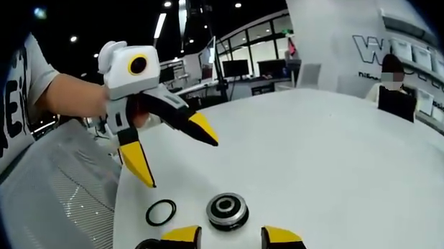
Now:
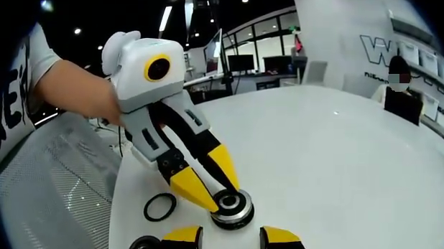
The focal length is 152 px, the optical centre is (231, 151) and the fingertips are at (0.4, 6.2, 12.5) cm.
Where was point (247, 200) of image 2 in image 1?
[241, 203]
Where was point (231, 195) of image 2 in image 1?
[227, 199]
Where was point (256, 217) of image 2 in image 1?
[250, 219]
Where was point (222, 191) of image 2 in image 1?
[218, 196]
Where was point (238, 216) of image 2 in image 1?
[233, 218]
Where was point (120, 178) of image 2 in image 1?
[121, 185]
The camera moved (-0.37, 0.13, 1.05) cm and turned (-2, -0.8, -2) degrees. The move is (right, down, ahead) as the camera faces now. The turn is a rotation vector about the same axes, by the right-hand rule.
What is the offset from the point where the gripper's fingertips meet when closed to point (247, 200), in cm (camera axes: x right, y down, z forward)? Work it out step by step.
Same point in image 1: (241, 203)
Lens distortion: small
Without the rotation = (241, 203) rotated by (2, 0.8, 2) degrees = (241, 198)
Disparity in x = 241 - 247 = -6 px, too small to triangulate
Depth ~ 13.7 cm
Right of the camera ~ 1.5 cm
Down from the camera ~ 4.6 cm
Offset = (right, down, depth) - fingertips = (1.5, 4.6, 13.7) - (0.4, 6.2, 12.5) = (1.1, -1.6, 1.2) cm
Between the fingers? maybe
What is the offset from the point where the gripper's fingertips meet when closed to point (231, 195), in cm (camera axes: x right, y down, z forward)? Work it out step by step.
Same point in image 1: (227, 199)
Lens distortion: small
Without the rotation = (227, 199) rotated by (2, 0.8, 2) degrees = (228, 193)
Disparity in x = 228 - 231 = -3 px, too small to triangulate
Depth ~ 14.4 cm
Right of the camera = (x - centre x) * depth / focal length = (231 - 231) * 14.4 / 152 = 0.0 cm
Down from the camera = (y - centre y) * depth / focal length = (195 - 151) * 14.4 / 152 = 4.2 cm
Offset = (right, down, depth) - fingertips = (0.0, 4.2, 14.4) - (0.4, 6.2, 12.5) = (-0.4, -2.0, 1.9) cm
Between the fingers? no
